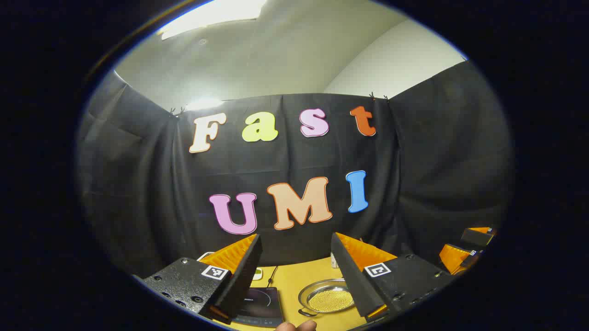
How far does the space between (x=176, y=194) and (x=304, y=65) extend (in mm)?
2279

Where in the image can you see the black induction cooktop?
[258, 305]

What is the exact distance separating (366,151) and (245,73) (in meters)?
2.003

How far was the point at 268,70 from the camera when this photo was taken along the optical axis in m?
1.662

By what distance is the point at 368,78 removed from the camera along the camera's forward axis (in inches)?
49.08

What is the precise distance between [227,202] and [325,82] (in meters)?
2.451

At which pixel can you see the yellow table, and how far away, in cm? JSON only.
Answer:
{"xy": [295, 276], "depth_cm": 62.4}

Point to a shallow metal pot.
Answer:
(326, 292)

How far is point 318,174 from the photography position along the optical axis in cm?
83.2

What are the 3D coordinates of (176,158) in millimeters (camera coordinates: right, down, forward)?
(-829, -79, 791)

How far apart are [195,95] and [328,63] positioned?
220.6cm

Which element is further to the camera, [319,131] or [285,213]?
[319,131]

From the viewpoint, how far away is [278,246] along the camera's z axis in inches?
30.45

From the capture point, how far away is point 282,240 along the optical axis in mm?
779

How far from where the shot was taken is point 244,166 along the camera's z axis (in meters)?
0.813

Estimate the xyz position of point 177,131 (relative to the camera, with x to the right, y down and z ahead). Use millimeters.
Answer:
(-879, -313, 822)

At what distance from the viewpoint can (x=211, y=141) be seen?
0.825 meters

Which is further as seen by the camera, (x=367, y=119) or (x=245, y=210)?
(x=367, y=119)

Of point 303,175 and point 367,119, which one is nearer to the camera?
point 303,175

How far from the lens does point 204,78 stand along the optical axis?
1.466 metres
